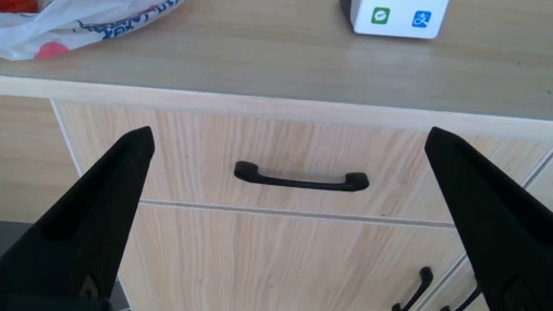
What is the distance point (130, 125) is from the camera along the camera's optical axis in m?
0.317

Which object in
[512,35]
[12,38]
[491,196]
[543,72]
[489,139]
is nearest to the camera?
[491,196]

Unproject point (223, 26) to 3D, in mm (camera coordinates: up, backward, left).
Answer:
(137, -381, 55)

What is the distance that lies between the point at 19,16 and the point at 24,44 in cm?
3.0

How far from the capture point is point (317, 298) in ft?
1.737

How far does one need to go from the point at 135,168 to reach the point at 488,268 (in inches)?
4.15

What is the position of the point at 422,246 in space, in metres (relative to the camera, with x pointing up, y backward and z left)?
(-0.110, -0.436, -0.177)

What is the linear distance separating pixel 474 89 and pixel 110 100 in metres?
0.323

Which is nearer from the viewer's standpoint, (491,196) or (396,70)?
(491,196)

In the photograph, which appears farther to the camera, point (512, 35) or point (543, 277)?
point (512, 35)

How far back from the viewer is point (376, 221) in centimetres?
40.4

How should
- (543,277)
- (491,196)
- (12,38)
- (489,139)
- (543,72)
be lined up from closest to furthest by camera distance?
(543,277), (491,196), (12,38), (489,139), (543,72)

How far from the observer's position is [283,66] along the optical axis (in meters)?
0.331

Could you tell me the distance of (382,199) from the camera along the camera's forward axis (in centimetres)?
37.9

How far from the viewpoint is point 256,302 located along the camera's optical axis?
544mm

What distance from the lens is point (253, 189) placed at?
37.1 centimetres

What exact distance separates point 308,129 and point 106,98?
17.3cm

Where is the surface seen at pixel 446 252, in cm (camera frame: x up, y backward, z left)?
(-12.0, -44.4, -21.0)

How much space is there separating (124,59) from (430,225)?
36.3cm

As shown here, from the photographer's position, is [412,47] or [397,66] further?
[412,47]

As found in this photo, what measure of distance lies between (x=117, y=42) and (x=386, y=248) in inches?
14.78

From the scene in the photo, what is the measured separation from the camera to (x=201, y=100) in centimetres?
29.4

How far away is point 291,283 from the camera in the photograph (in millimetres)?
501
